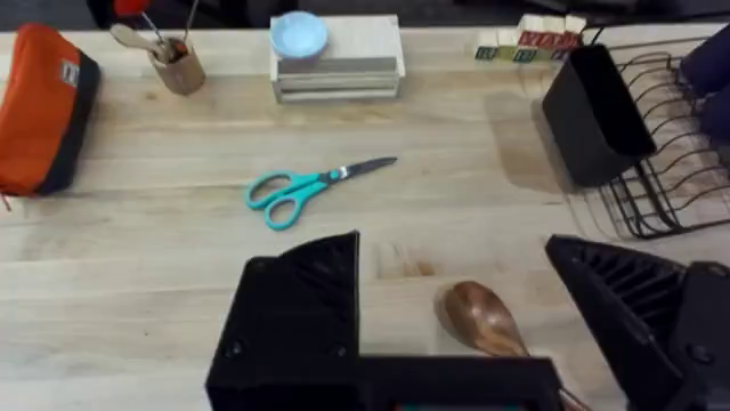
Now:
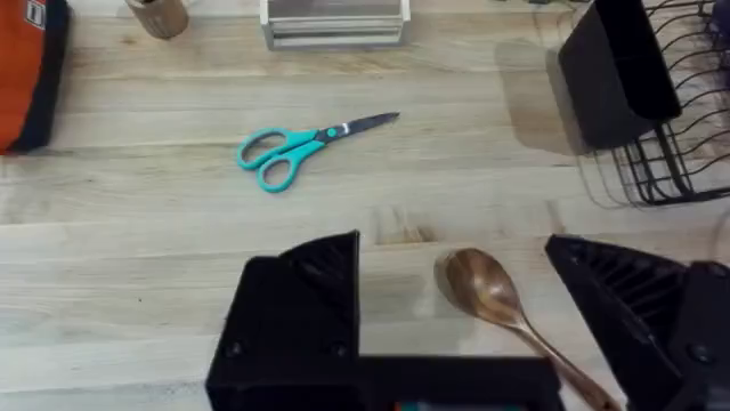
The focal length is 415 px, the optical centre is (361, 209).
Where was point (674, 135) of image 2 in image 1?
[656, 174]
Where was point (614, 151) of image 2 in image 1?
[600, 189]
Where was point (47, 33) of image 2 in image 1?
[78, 90]
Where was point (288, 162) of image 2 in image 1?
[293, 202]
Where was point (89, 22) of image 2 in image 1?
[117, 81]
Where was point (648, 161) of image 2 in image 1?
[634, 198]
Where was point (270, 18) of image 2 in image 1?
[279, 75]
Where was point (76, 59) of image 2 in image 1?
[102, 113]
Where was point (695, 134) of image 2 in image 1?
[675, 173]
